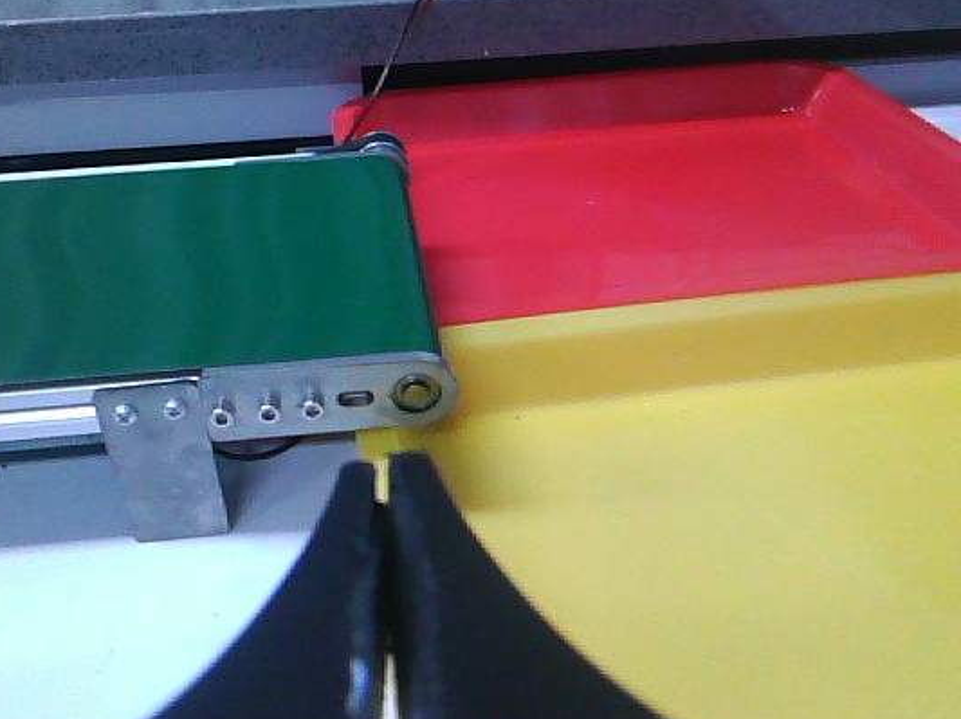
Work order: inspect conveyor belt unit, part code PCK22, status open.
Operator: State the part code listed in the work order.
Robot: PCK22
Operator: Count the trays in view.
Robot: Two trays
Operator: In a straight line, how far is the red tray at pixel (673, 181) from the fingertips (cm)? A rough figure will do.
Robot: 45 centimetres
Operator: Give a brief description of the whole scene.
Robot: A small conveyor with a green belt and metal side plates stands on the left, with a red tray and a yellow tray beside it on the right. The dark, blurry tips of a gripper reach in from the bottom, and a speckled grey ledge runs along the top.
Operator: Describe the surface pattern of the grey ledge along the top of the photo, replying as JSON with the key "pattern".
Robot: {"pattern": "speckled"}
